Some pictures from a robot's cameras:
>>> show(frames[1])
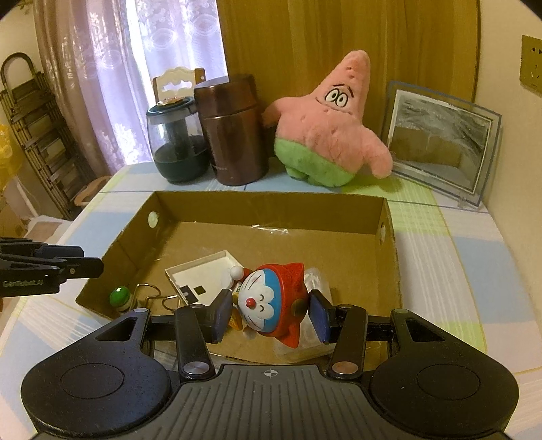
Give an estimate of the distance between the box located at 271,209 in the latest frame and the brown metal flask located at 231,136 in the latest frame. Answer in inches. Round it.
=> 6
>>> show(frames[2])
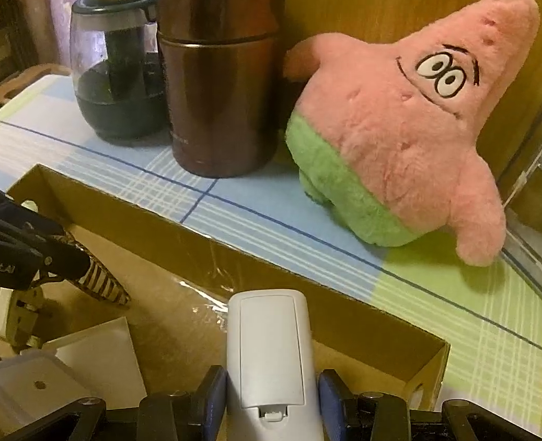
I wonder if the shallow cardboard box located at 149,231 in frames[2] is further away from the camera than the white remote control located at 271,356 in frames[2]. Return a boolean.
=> true
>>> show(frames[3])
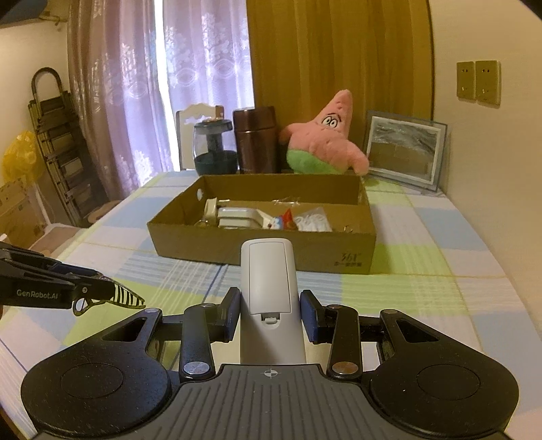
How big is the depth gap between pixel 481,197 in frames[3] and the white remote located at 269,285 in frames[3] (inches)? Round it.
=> 9
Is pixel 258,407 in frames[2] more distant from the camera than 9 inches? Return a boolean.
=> false
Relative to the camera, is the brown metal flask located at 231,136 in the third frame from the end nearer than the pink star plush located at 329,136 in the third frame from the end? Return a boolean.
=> false
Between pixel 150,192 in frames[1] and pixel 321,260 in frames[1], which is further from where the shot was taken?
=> pixel 150,192 in frames[1]
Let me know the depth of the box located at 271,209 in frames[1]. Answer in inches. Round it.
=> 14
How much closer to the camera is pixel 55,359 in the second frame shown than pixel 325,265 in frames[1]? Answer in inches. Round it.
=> 4
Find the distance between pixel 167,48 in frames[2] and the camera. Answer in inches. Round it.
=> 12
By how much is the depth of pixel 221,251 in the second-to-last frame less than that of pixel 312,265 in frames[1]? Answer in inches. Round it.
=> 3
